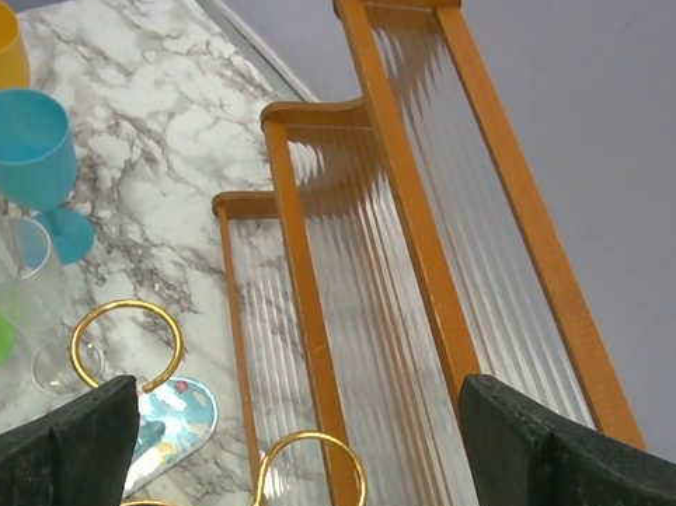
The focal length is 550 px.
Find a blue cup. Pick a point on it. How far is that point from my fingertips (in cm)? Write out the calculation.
Where the fingertips would meet: pixel (299, 384), depth: about 14.9 cm
Blue cup: pixel (18, 135), depth: about 50.0 cm
Ahead = object depth - fingertip depth = 50.0 - 14.9 = 35.1 cm
Right of the fingertips: about -27.4 cm
Down from the fingertips: about -18.4 cm
Straight-line distance = sqrt(ahead^2 + right^2 + down^2) = sqrt(35.1^2 + (-27.4)^2 + (-18.4)^2) = 48.2 cm
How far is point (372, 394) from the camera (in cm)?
60.1
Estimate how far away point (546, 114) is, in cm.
53.5
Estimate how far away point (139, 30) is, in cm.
77.6
